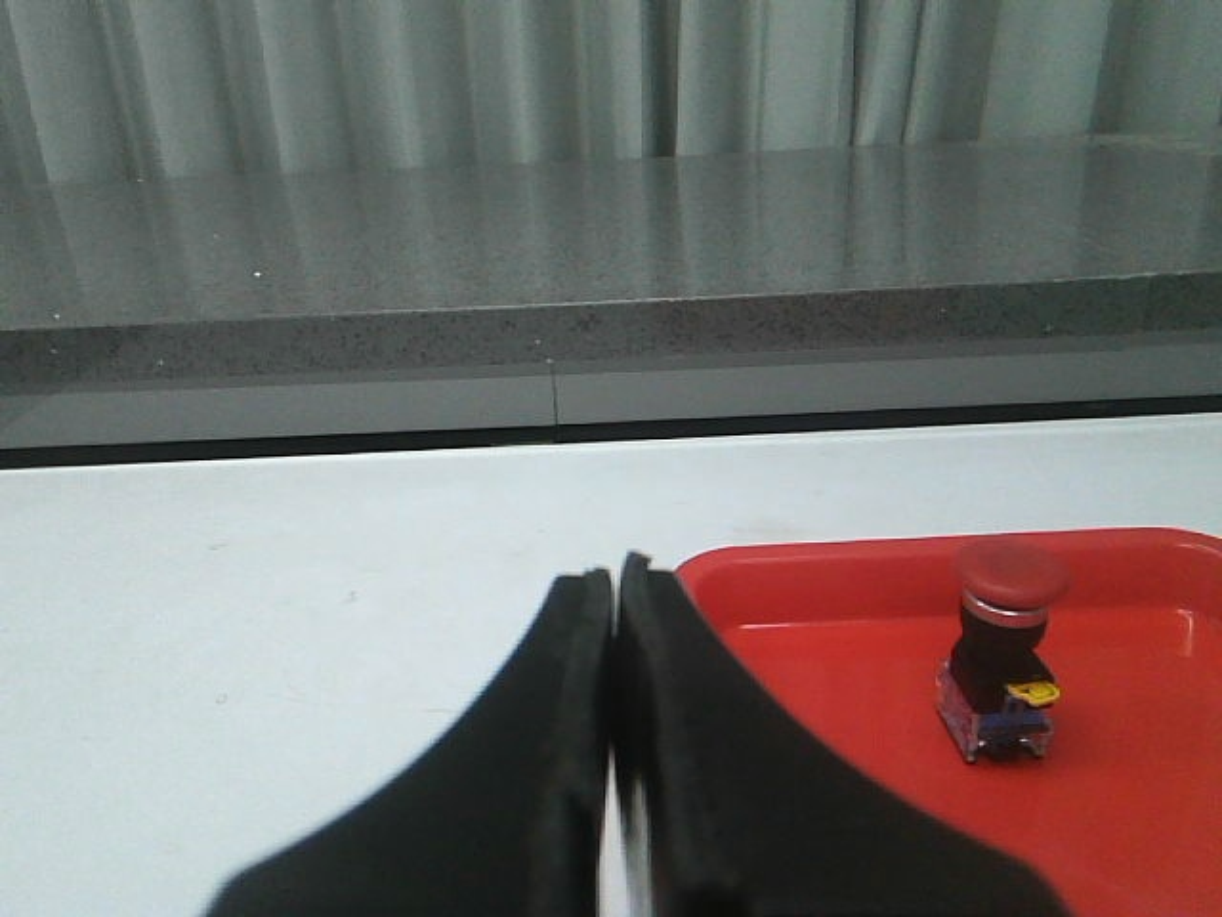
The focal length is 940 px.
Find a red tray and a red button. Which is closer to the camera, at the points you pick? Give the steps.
Red tray: pixel (842, 629), depth ~ 43.1 cm
Red button: pixel (1016, 574), depth ~ 33.3 cm
Compare the depths: 33.3 < 43.1
Closer: red button
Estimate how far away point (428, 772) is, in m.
0.069
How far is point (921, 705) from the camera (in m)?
0.383
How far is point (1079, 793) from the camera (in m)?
0.339
